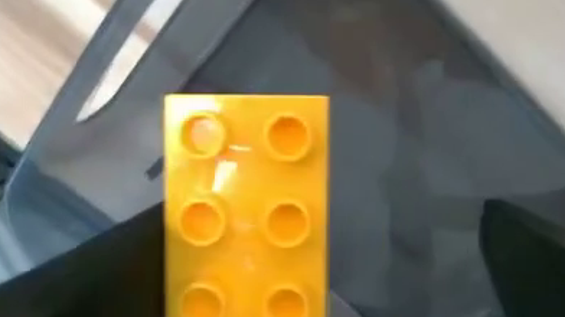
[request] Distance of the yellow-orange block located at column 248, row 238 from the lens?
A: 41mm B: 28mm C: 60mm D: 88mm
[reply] D: 88mm
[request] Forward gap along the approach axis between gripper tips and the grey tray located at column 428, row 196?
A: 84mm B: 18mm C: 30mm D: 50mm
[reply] A: 84mm
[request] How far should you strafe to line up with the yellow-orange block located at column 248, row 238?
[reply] 18mm to the left
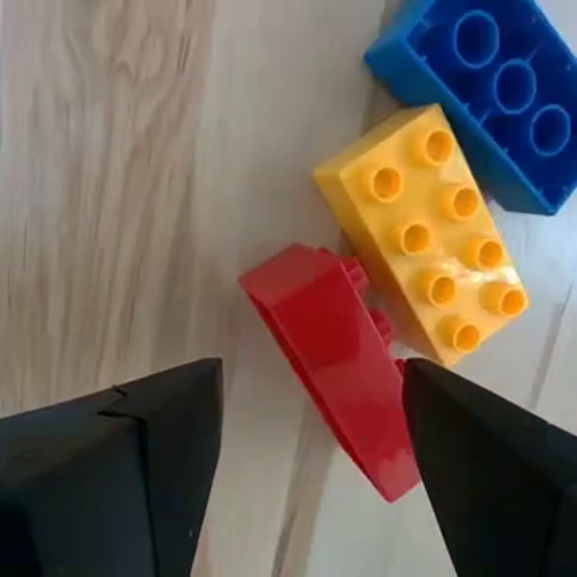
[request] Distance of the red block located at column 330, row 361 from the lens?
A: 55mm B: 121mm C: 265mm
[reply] B: 121mm
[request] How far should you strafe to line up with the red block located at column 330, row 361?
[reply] 4mm to the right
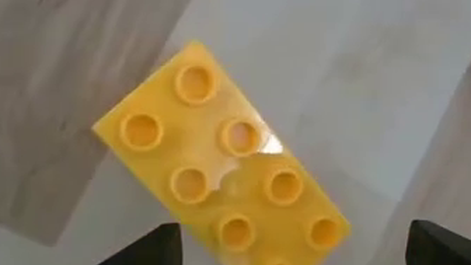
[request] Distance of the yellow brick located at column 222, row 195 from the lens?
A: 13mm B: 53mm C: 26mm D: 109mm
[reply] D: 109mm
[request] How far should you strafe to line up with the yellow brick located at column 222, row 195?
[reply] 18mm to the left
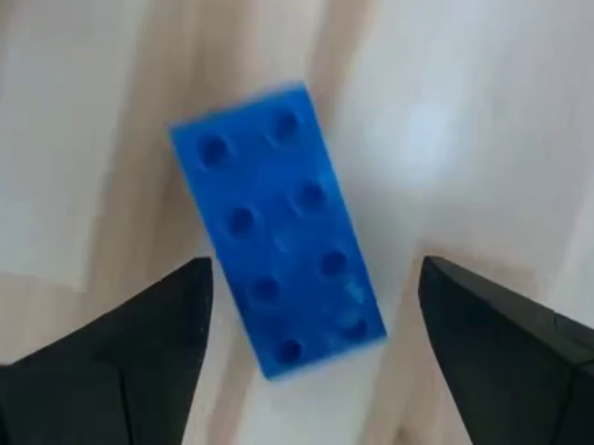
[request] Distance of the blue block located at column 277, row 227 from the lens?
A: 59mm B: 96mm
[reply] B: 96mm
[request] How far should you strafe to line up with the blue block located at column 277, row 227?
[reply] 10mm to the left
